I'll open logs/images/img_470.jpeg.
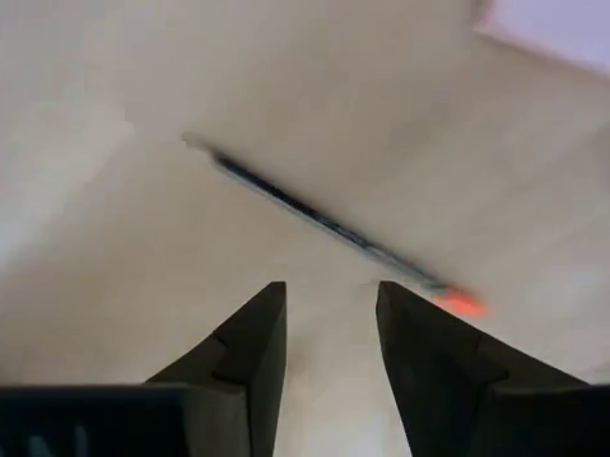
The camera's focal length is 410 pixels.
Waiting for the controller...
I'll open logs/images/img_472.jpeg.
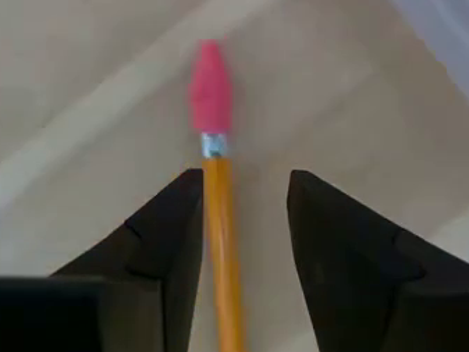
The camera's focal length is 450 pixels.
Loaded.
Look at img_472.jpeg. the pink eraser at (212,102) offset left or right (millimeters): left by 8
